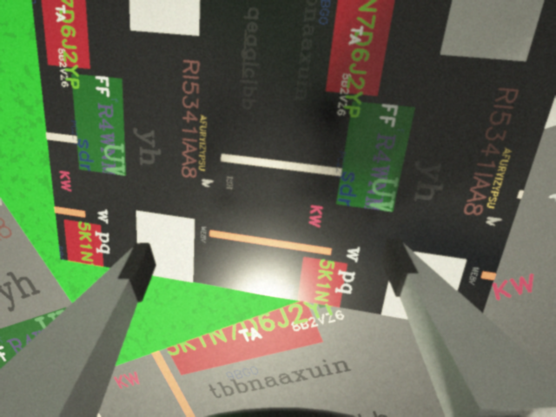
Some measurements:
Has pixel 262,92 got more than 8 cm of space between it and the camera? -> Yes
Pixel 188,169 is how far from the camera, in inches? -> 6.3 in, roughly.
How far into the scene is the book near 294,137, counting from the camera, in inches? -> The book near 294,137 sits about 5.8 in away.
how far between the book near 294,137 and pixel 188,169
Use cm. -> It's about 5.6 cm.
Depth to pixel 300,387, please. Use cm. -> The depth is 22.4 cm.
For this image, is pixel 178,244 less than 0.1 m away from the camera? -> No
